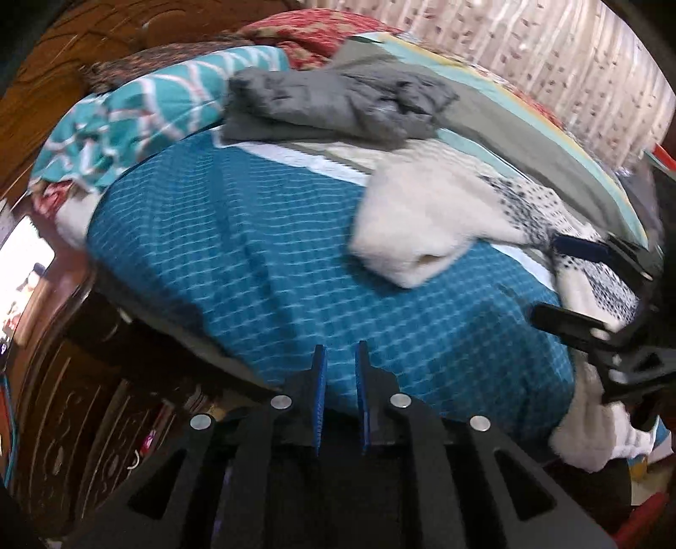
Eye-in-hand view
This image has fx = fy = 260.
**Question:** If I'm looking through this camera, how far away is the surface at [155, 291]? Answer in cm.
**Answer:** 18.8 cm

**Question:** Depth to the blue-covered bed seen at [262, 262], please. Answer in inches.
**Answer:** 7.5 in

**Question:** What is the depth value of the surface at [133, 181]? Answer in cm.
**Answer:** 20.9 cm

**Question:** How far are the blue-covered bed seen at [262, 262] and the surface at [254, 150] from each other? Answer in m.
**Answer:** 0.213 m

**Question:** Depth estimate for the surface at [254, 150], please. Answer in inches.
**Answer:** 12.2 in

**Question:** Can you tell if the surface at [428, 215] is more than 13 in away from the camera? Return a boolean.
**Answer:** false

